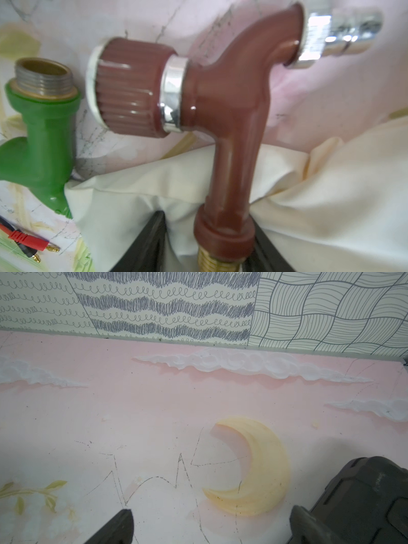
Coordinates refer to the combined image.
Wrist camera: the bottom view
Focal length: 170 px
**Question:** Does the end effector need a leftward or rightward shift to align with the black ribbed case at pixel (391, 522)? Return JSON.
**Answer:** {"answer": "right"}

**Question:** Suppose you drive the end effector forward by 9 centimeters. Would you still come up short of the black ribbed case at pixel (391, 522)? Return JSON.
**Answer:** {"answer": false}

